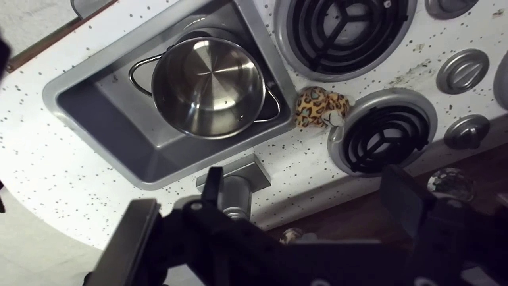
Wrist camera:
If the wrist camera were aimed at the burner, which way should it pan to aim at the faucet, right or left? left
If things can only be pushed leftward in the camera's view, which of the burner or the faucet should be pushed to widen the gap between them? the faucet
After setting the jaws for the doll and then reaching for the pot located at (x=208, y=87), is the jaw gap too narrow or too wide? too narrow
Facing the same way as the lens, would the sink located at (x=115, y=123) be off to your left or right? left
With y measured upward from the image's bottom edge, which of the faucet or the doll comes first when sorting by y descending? the doll
